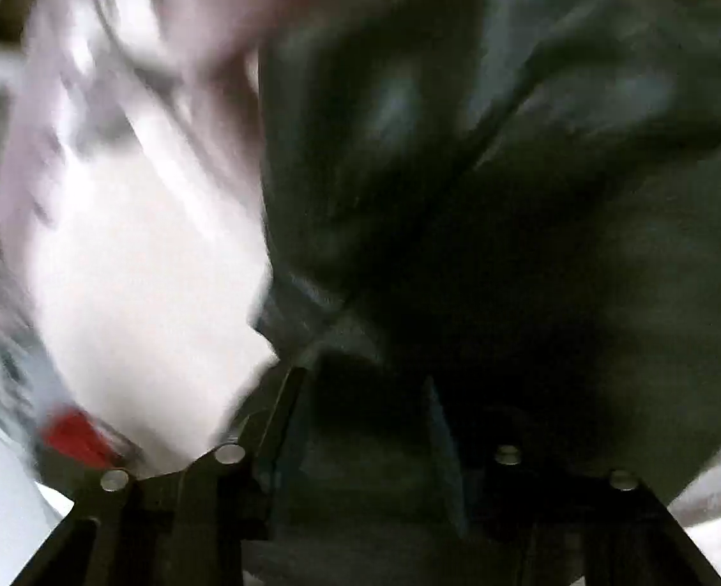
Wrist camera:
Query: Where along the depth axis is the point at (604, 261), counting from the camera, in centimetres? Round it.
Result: Around 12 centimetres.
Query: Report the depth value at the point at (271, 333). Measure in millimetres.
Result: The point at (271, 333) sits about 209 millimetres away.
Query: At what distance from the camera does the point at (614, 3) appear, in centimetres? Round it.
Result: About 10 centimetres.
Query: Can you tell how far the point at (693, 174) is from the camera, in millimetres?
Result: I'd say 102 millimetres.
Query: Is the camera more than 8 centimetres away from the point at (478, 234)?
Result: yes
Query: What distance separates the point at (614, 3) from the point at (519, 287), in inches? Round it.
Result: Somewhere around 5 inches.
